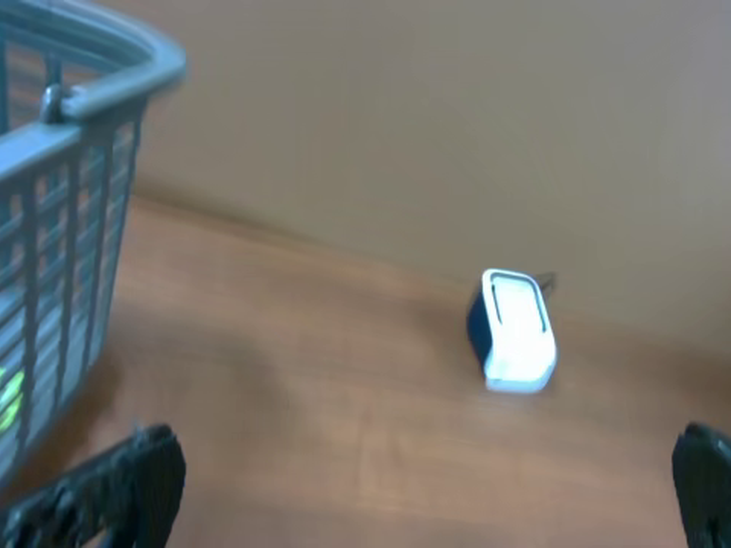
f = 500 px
For a straight-on approach to the basket at (55, 67), what lateral and vertical repositioning does the gripper need first? Round it.
left by 26 cm; up by 5 cm
Am I to the right of the green packet at (8, 401), meaning I should slide left?
yes
would 8 cm of forward travel leave the gripper short of the green packet at (8, 401)
yes
What distance is the basket at (55, 67) from the camera at? Round it.
34 cm
